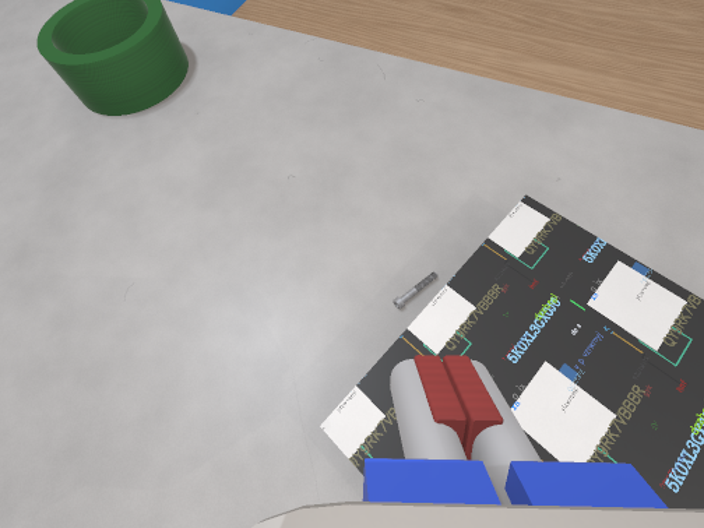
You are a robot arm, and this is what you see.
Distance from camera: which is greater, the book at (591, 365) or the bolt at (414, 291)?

bolt

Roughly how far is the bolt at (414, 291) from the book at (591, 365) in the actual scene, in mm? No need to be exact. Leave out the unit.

83

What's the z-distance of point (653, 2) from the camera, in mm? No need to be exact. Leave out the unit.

1467

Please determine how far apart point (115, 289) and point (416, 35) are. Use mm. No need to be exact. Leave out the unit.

1603

